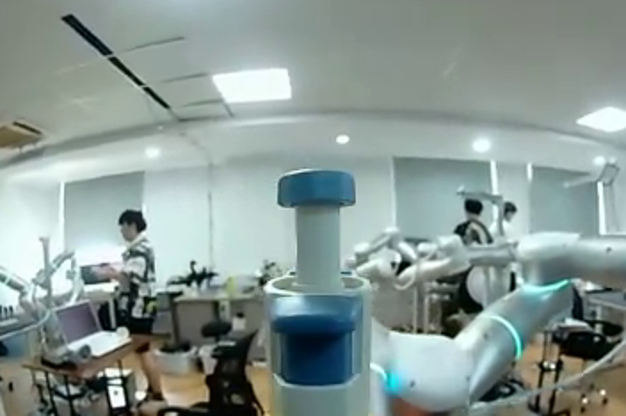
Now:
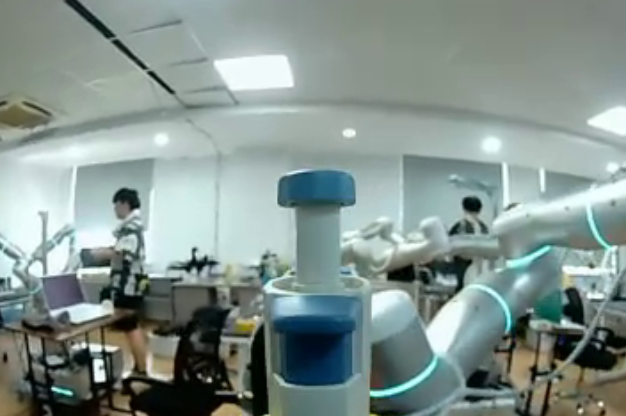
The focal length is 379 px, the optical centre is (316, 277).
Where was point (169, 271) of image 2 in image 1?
[169, 286]
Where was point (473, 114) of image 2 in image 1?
[466, 118]
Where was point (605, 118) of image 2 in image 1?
[595, 117]
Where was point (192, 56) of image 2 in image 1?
[190, 71]
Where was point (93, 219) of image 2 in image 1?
[83, 234]
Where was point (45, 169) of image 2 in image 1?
[33, 187]
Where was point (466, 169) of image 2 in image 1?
[457, 169]
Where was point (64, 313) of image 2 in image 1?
[85, 347]
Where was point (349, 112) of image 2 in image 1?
[344, 120]
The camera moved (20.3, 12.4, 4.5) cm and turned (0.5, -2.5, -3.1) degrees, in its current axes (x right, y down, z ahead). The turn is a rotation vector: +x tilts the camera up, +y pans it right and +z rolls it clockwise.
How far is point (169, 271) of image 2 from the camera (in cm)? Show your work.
Same point in image 1: (169, 286)
Lens distortion: too large to triangulate
Depth ≈ 436.5 cm
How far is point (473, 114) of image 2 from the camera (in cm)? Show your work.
Same point in image 1: (466, 118)
Lens distortion: too large to triangulate
Depth ≈ 352.6 cm
